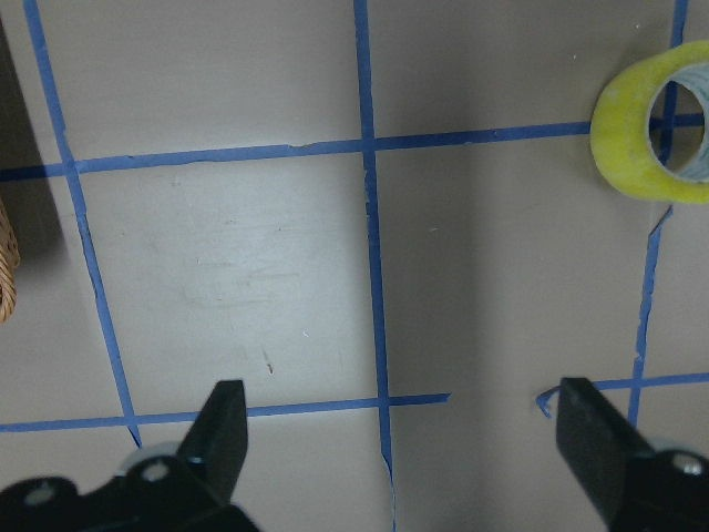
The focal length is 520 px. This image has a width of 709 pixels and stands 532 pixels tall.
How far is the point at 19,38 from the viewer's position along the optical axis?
15.04 inches

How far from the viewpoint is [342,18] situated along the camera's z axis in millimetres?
383

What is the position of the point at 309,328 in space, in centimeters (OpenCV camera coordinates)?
(-4.8, 5.8, 46.3)

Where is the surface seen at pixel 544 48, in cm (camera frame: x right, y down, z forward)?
(13.7, -16.4, 39.3)

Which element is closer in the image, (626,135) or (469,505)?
(626,135)

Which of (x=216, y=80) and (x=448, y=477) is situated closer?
(x=216, y=80)

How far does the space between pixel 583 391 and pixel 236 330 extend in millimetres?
372

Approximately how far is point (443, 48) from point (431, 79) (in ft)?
0.078

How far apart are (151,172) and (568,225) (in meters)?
0.347

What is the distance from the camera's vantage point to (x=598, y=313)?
464 mm

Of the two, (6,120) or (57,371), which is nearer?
(6,120)

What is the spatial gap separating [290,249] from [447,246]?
133 millimetres

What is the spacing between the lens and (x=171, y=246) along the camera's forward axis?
1.429ft

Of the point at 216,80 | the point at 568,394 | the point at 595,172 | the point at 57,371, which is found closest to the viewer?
the point at 568,394

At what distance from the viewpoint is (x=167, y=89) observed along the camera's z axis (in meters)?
0.396

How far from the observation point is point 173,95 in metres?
0.398

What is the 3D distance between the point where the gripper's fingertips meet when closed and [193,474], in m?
0.071

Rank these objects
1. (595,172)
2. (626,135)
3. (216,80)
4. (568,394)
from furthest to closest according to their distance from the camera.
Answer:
(595,172), (216,80), (626,135), (568,394)

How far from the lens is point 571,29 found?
1.280 ft

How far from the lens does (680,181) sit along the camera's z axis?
0.359m

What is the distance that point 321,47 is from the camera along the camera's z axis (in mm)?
389

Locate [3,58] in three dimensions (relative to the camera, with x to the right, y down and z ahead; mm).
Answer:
(-270, -154, 386)

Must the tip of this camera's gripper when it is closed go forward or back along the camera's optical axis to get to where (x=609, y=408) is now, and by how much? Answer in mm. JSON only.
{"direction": "back", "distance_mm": 36}

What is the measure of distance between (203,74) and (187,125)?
4.1 cm

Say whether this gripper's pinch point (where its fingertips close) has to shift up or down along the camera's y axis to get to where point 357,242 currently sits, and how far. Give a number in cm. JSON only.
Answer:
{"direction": "up", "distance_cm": 5.7}

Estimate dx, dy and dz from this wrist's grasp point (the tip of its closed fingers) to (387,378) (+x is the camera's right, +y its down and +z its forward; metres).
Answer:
(0.010, 0.067, 0.321)

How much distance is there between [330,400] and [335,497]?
0.369 ft
